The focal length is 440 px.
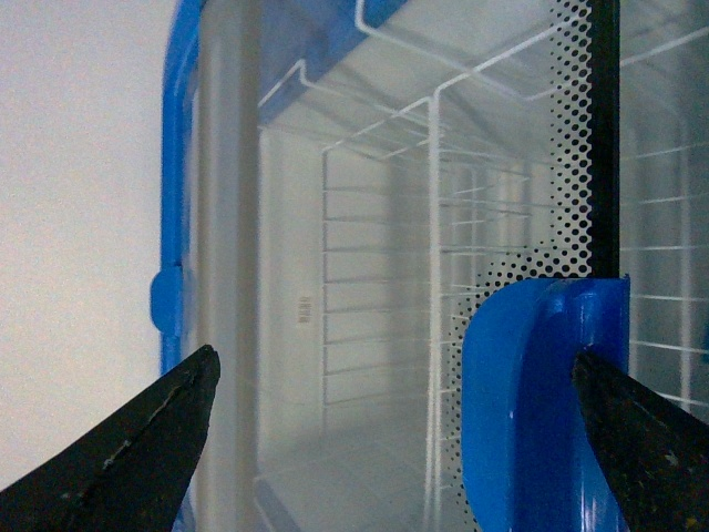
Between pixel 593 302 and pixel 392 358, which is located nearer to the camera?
pixel 593 302

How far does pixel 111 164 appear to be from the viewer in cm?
51.5

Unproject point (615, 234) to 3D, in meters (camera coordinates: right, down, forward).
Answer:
(0.062, -0.009, 0.103)

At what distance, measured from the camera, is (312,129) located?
500 millimetres

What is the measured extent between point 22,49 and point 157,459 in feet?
1.946

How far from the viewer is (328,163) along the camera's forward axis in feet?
1.860

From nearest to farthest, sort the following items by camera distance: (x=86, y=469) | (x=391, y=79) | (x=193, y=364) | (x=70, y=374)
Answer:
(x=86, y=469), (x=193, y=364), (x=391, y=79), (x=70, y=374)

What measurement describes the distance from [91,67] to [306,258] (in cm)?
33.4

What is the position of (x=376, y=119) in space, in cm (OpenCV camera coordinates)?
(2.2, -15.4, 44.6)

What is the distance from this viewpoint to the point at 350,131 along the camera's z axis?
19.29 inches

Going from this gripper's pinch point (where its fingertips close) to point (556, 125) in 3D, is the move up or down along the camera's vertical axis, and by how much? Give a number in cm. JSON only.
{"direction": "up", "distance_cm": 6.1}

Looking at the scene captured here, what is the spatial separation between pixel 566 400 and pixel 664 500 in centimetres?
2.8

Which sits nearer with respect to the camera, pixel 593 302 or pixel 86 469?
pixel 86 469

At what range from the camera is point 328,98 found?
0.408 m

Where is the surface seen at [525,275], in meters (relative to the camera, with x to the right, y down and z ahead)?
(0.048, 0.001, 0.124)

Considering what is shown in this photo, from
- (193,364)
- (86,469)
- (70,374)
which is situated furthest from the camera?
(70,374)

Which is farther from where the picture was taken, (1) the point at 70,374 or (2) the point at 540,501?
(1) the point at 70,374

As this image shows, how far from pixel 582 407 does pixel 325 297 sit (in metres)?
0.481

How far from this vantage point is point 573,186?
0.112m

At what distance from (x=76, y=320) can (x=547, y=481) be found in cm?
53.4

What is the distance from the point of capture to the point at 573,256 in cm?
11.0

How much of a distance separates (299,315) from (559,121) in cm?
46.5

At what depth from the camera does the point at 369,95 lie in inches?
15.46

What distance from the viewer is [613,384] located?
8.5 centimetres

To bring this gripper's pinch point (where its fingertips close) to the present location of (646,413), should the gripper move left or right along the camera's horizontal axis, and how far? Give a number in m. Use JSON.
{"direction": "right", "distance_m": 0.042}

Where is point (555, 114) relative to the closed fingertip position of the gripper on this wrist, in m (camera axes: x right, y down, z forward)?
(0.046, -0.064, 0.019)

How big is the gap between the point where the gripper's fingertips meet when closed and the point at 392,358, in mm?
510
